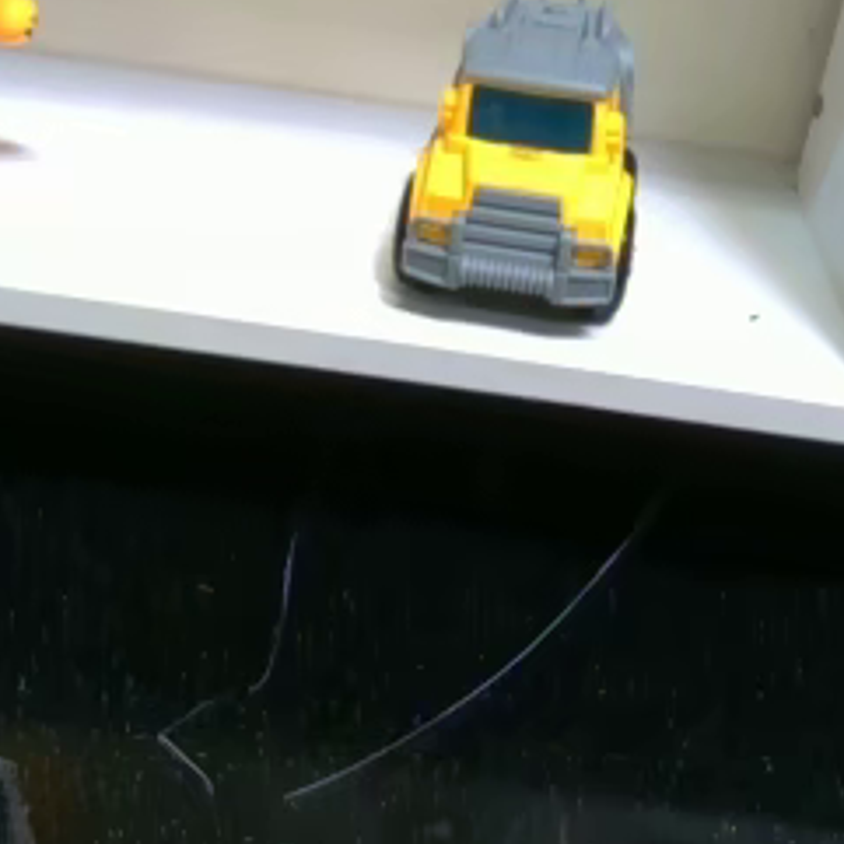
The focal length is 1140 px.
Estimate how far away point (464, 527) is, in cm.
39.4
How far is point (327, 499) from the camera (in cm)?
39.7
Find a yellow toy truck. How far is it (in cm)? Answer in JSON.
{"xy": [523, 155], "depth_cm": 30.4}
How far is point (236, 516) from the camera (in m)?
0.38
